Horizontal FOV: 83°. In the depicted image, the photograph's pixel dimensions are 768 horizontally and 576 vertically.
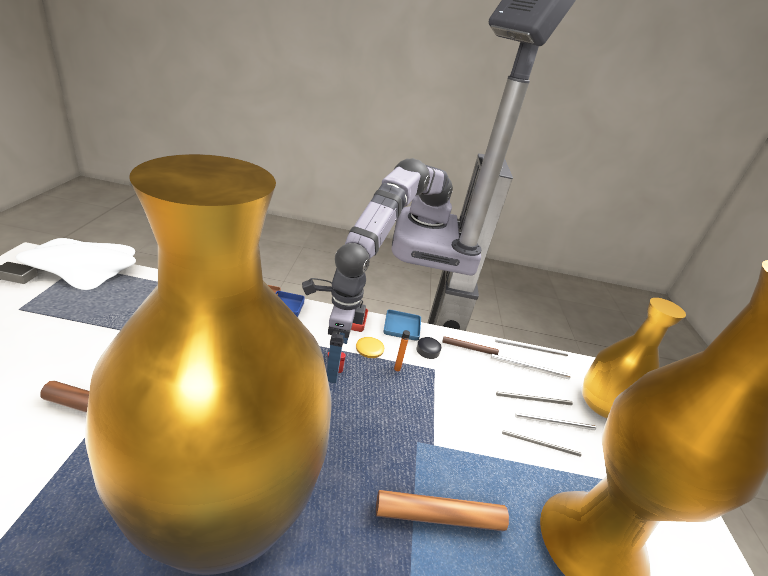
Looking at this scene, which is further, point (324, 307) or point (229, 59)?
point (229, 59)

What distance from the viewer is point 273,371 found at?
1.616 ft

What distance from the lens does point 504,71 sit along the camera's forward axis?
2.663 meters

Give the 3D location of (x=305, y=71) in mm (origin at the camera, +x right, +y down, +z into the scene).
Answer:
(-501, -1382, 2781)

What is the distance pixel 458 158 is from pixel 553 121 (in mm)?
631

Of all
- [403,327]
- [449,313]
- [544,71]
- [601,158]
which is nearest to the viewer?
[403,327]

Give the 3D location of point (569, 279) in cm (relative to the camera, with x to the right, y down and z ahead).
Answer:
(140.1, -6.4, 329.1)

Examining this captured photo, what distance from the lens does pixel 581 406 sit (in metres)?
1.133

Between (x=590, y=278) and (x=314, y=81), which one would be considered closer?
(x=314, y=81)

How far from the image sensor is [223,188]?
0.412m

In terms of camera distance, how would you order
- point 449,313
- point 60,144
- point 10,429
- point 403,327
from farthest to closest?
1. point 60,144
2. point 449,313
3. point 403,327
4. point 10,429

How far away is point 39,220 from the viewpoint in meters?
2.731

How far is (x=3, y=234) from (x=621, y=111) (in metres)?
3.787

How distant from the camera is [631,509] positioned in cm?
67.6

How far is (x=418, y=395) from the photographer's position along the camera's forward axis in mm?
1066

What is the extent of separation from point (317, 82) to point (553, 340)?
2.191 meters

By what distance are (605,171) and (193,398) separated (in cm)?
311.4

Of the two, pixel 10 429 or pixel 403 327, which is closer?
pixel 10 429

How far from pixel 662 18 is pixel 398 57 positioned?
58.80 inches

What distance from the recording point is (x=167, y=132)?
10.132 feet

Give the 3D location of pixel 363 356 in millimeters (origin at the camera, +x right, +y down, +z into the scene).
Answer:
(-54, 180, 1148)

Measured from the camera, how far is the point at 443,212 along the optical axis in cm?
137.3

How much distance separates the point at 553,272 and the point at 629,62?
144.4 centimetres
